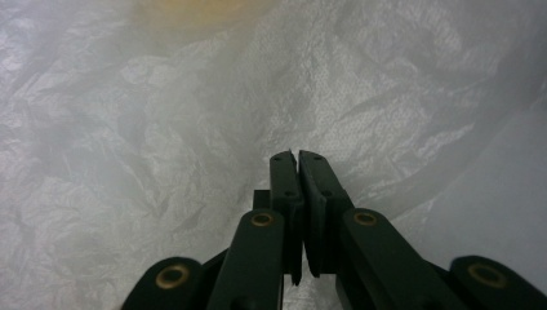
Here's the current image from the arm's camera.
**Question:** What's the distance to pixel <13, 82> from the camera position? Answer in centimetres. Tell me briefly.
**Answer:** 19.0cm from the camera.

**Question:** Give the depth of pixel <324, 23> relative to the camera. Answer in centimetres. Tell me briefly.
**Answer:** About 14.6cm.

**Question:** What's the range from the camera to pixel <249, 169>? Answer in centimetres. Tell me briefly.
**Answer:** The depth is 12.6cm.

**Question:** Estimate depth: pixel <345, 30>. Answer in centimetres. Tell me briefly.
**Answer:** About 14.1cm from the camera.

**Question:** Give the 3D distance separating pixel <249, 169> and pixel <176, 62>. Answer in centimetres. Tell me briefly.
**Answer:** I get 8.3cm.

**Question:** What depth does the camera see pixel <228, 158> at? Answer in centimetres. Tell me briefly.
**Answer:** The depth is 13.0cm.

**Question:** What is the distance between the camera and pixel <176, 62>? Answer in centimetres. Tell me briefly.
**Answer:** It's roughly 16.1cm from the lens.

